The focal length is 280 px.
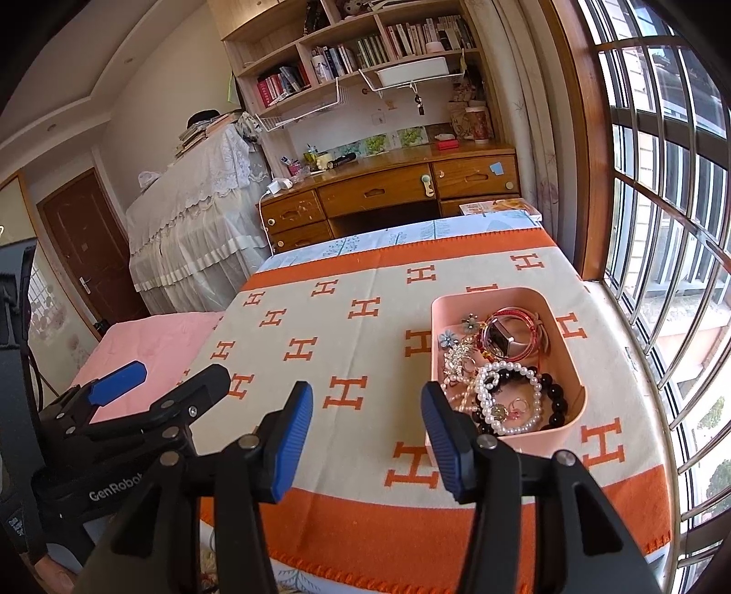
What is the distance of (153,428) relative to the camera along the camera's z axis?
83mm

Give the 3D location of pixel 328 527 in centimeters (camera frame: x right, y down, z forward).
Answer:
(-3.3, 18.4, 18.9)

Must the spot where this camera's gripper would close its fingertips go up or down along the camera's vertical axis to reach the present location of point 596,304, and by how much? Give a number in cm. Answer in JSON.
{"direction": "up", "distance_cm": 4.9}

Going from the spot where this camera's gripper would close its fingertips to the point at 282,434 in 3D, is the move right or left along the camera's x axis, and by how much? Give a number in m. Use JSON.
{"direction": "left", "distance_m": 0.028}

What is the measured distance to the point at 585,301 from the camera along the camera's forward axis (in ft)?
0.925

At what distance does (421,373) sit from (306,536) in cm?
20.5

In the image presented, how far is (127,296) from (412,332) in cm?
294.3

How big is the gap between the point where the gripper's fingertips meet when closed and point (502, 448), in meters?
0.072

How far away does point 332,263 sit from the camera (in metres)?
0.564

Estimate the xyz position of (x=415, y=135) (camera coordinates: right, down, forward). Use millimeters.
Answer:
(267, -989, 1298)

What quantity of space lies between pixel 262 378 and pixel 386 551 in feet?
0.903

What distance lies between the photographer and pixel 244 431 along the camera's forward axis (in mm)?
299

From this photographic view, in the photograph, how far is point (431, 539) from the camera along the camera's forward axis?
0.160 meters

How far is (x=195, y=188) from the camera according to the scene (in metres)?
1.275

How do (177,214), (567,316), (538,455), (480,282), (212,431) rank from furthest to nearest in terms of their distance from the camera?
(177,214), (480,282), (212,431), (567,316), (538,455)

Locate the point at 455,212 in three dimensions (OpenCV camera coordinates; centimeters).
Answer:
(35.6, -41.2, 103.1)

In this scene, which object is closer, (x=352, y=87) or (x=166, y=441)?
(x=166, y=441)

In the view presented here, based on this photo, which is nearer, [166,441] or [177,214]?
[166,441]

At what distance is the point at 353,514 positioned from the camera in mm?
195

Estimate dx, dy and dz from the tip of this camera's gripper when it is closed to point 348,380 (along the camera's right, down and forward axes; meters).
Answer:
(-0.022, 0.039, 0.188)

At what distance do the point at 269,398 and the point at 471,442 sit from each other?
0.308 meters

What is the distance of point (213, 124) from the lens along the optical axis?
113.9 cm

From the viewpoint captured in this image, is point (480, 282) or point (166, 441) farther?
point (480, 282)

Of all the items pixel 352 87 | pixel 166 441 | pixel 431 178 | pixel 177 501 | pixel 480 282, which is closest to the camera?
pixel 177 501

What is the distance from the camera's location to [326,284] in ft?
1.663

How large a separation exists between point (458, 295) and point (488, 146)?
0.955m

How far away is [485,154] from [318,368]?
0.966 meters
